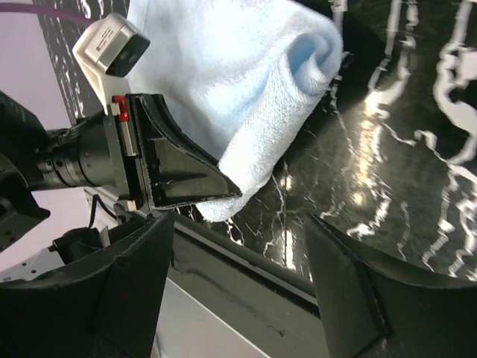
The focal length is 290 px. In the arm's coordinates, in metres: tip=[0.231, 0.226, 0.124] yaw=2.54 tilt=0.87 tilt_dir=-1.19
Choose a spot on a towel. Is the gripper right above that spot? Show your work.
Towel: pixel (241, 68)
Where the gripper would land: (344, 162)
Error right in the picture ≈ -0.087 m
Error up in the picture ≈ 0.064 m
Picture right, in the arm's axes = (cos(yaw), sin(yaw)) = (cos(2.54), sin(2.54)) = (-0.824, 0.566)
Picture up, in the arm's axes = (-sin(yaw), cos(yaw)) = (-0.566, -0.824)
Move = error right × picture right + error up × picture up = -0.087 × (-0.824, 0.566) + 0.064 × (-0.566, -0.824) = (0.035, -0.102) m
Goal = tip + move = (0.231, 0.226) + (0.035, -0.102) = (0.266, 0.124) m
Distance to move = √(0.035² + (-0.102)²) = 0.108 m
Lined up (within 0.02 m)? 0.108 ≥ 0.02, so no
